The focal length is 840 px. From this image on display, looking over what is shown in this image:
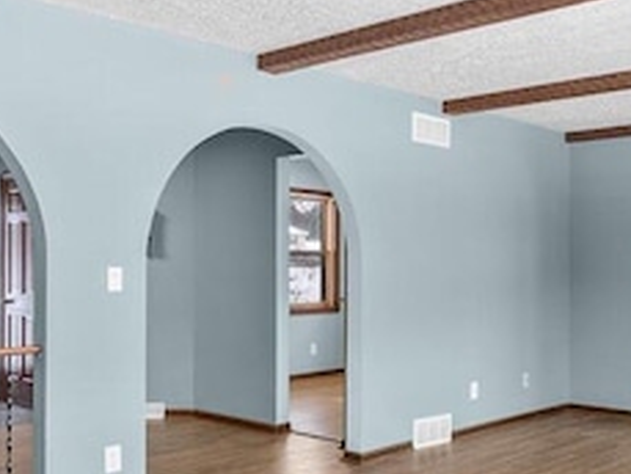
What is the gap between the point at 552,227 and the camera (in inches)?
280

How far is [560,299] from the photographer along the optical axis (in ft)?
23.5

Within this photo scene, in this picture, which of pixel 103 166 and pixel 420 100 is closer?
pixel 103 166

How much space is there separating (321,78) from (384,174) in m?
0.80

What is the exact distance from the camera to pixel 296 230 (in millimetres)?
9621

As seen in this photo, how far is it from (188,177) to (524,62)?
3641 mm

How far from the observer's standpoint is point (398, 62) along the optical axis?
16.4 ft

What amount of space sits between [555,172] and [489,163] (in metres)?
0.96

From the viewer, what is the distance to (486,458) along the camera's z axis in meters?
5.39

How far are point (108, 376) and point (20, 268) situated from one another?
15.1 ft

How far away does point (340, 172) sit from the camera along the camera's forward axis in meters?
5.41

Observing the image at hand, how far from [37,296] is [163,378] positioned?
3618 millimetres

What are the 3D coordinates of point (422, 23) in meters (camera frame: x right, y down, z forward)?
(0.53, -1.00, 4.06)

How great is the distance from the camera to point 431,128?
19.8 ft

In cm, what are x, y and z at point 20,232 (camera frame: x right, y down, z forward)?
(-274, 0, 854)

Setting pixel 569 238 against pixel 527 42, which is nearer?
pixel 527 42

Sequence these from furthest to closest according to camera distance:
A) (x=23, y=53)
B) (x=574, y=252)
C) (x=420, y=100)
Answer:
(x=574, y=252) → (x=420, y=100) → (x=23, y=53)

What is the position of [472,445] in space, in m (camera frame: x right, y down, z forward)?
(1.14, 1.51, 5.84)

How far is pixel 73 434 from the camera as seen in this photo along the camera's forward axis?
413cm

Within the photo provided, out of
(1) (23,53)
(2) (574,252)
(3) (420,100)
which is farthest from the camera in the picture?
(2) (574,252)

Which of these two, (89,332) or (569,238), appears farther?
(569,238)

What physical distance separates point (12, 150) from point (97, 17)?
786 mm

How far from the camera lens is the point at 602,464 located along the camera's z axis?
16.8 feet
